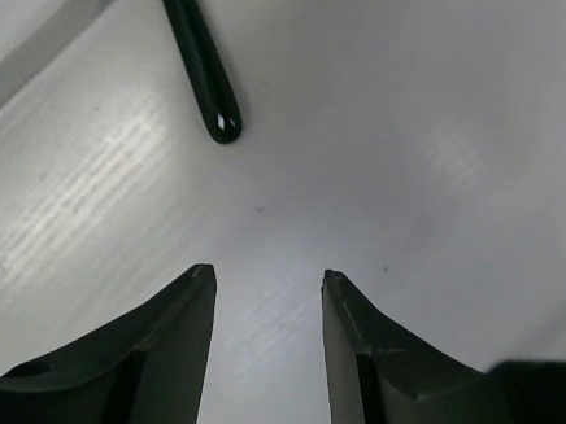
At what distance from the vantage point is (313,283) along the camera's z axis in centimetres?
22.3

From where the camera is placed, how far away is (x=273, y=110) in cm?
19.9

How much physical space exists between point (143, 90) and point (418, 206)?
4.78 inches

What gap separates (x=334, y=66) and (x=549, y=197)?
11.3 centimetres

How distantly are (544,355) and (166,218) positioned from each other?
194 mm

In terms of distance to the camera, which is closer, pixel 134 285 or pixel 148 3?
pixel 148 3

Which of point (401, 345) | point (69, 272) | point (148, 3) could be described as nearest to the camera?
point (401, 345)

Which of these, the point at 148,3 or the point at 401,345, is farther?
the point at 148,3

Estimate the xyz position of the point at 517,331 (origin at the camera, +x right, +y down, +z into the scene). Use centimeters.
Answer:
(11.3, 5.7, 24.2)

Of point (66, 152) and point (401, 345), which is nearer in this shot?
point (401, 345)

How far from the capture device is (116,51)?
18.7 centimetres

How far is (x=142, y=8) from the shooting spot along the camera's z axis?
0.602 feet

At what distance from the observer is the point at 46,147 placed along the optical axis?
0.194 m

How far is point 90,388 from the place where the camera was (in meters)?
0.062

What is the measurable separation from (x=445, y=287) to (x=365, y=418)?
0.581ft

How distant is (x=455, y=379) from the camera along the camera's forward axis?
2.72 inches

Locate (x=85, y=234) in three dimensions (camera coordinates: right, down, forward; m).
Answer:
(-0.080, 0.009, 0.205)

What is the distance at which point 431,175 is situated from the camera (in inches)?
8.45

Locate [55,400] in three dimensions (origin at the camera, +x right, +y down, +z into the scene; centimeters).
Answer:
(-2.4, 2.0, 5.2)

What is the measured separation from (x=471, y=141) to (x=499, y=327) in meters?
0.092

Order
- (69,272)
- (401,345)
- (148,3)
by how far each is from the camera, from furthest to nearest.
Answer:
(69,272) > (148,3) > (401,345)

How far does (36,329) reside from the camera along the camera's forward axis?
214mm

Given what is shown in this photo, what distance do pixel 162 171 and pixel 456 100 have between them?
0.121 m
